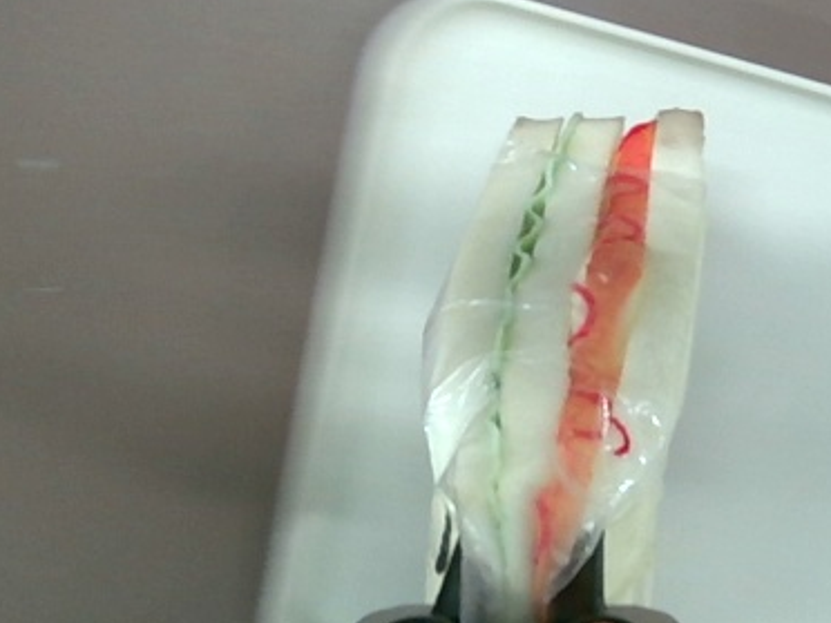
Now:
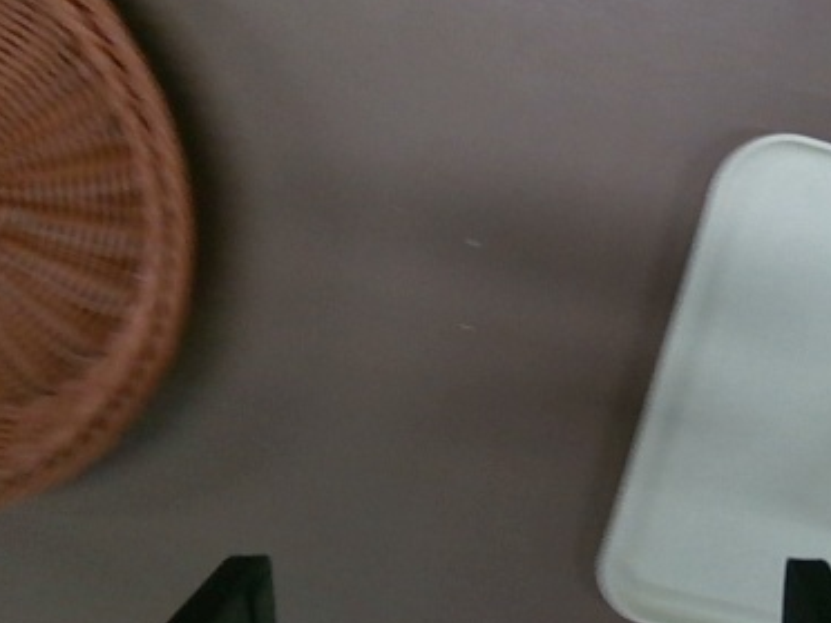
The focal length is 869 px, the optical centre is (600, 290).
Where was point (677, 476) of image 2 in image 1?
[360, 495]
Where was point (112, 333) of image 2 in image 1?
out of view
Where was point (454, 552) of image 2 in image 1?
[50, 614]
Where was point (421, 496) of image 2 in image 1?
out of view
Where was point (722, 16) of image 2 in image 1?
out of view
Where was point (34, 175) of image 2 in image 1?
out of view
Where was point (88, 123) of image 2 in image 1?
out of view
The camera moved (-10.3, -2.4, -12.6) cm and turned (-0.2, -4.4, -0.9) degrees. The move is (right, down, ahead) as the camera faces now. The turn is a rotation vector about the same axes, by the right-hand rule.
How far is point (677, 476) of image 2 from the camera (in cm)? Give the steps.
In image 1: (360, 495)
Lens distortion: small
Corrected for the turn = (360, 495) rotated by (0.2, 4.4, 0.9) degrees = (428, 485)
Disparity in x = 428 − 677 = -249 px
Pixels from centre = 428 − 600 = -172 px
Depth = (focal length × move right − pixels from centre × move ahead) / disparity = (869 × (-10.3) − (-172) × (-12.6)) / (-249) = (-8950.7 − 2167.2) / (-249) = -11117.9 / (-249) = 44.7 cm
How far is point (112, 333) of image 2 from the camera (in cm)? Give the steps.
In image 1: out of view, so can't triangulate
Estimated depth ≈ 42.0 cm
